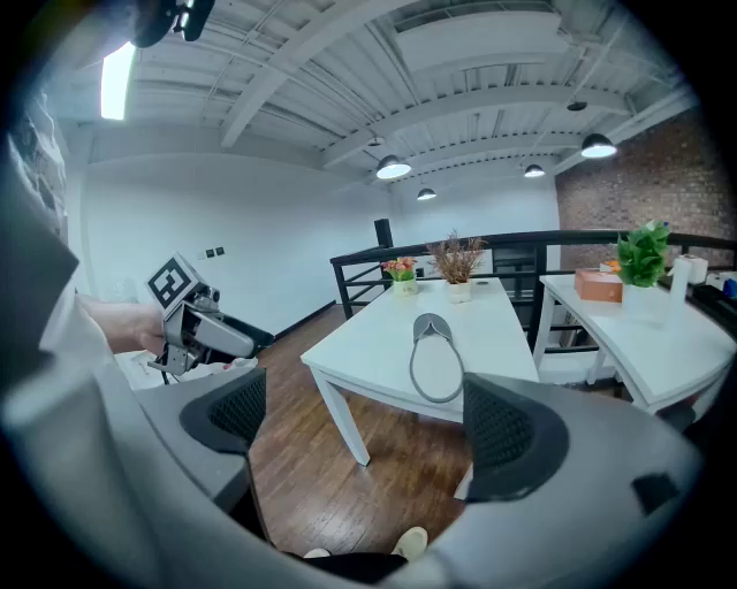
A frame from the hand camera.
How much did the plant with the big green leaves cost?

I can't tell its price from the photo.

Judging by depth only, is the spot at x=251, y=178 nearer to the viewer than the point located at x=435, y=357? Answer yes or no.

No

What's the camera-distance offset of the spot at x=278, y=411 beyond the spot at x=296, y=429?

16.7 centimeters

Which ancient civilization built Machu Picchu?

The Inca

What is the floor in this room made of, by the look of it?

Dark brown wood planks

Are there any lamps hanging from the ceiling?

Yes, several

